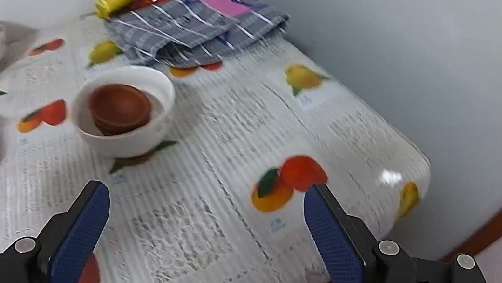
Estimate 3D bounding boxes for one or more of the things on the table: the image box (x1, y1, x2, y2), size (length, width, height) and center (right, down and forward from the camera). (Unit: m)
white bowl: [71, 66, 175, 158]; [0.120, 0.118, 0.055]; [-0.144, -0.027, 0.321] m

